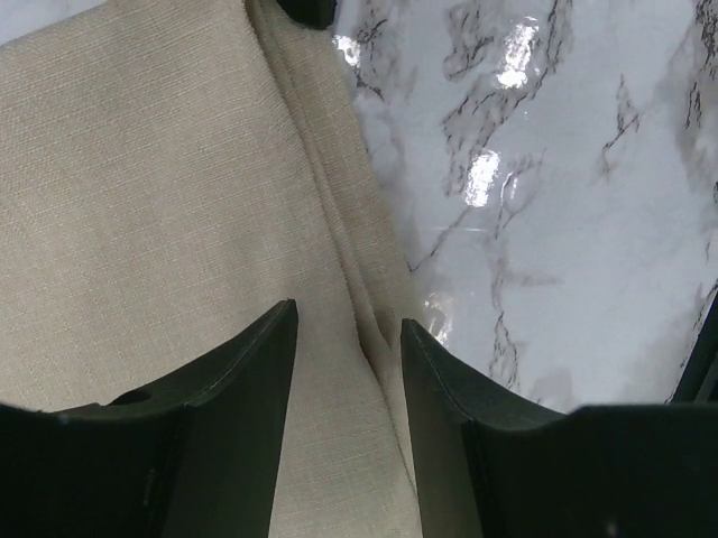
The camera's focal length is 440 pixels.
**Can the camera see the cloth right now? Return JSON.**
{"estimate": true}

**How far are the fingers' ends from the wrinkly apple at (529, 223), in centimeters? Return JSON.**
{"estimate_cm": null}

